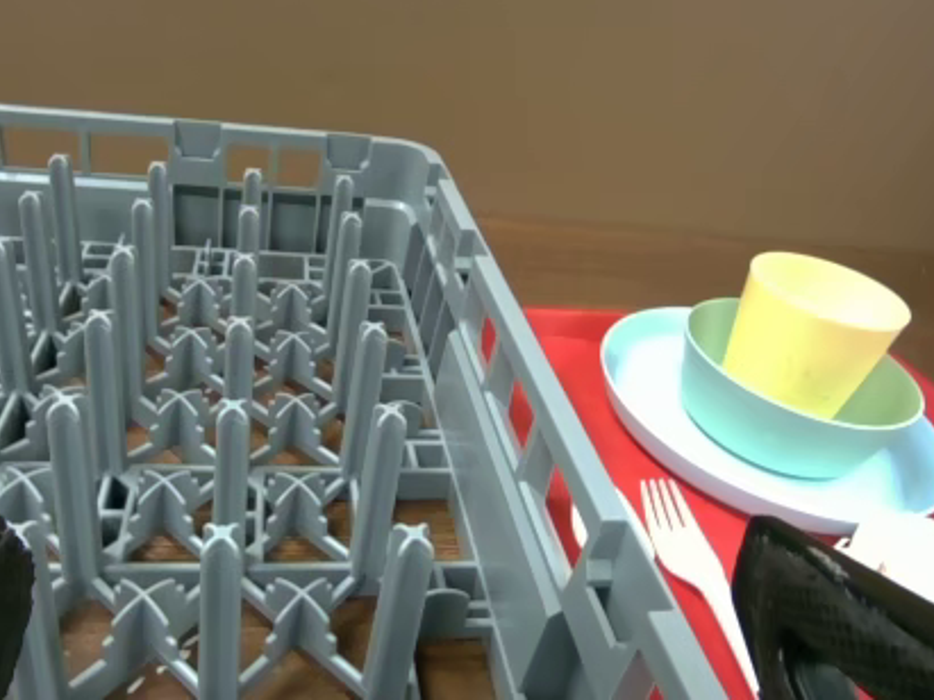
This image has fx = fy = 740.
**As the wrist camera sees it, which direction, right or left, takes the gripper away from contact with the white plastic fork @ (682, 548)?**
Left.

**Which way should I slide the crop box to centre the blue plate @ (905, 480), right or left?**
Right.

